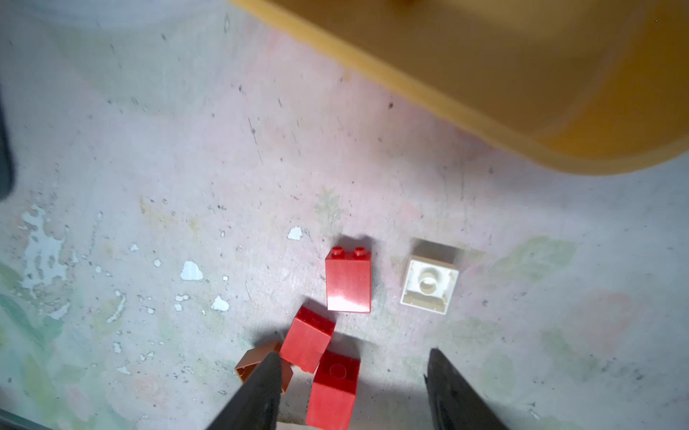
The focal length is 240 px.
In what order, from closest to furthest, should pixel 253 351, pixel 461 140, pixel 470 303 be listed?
pixel 461 140 → pixel 470 303 → pixel 253 351

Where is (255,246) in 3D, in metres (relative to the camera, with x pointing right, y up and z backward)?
(-0.073, -0.019, -0.195)

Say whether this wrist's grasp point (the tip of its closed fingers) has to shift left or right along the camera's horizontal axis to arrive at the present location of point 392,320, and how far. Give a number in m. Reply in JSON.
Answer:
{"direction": "right", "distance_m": 0.036}

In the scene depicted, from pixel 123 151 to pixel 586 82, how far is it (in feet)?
1.066

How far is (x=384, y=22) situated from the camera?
14.7 centimetres

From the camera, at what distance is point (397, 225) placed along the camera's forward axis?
175mm

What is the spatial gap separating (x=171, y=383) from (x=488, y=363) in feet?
0.964

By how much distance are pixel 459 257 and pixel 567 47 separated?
5.10 inches

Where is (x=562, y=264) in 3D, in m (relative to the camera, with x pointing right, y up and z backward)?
(0.146, -0.027, -0.164)

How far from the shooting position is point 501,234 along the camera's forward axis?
6.53 inches

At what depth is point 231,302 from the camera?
0.689 ft

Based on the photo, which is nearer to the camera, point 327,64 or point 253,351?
point 327,64

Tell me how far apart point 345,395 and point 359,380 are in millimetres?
36

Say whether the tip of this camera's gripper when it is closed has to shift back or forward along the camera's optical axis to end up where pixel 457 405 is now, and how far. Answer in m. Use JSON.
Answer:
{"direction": "back", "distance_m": 0.028}

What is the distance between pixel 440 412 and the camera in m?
0.082

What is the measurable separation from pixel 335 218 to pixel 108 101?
0.197 metres

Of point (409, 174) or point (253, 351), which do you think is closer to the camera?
point (409, 174)

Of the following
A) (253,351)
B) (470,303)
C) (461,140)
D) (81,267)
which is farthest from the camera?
(81,267)

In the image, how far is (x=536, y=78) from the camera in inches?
5.62

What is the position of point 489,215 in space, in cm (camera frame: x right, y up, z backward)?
(9.7, 0.4, -16.4)

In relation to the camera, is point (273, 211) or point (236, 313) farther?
point (236, 313)

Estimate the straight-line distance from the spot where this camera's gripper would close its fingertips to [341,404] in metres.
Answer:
0.110

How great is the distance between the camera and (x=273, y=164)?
0.179 m

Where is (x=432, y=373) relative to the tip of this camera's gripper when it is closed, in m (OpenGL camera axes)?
(0.031, -0.001, 0.006)

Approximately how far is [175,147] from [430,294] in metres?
0.217

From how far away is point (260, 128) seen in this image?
175mm

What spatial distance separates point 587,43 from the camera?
0.136 m
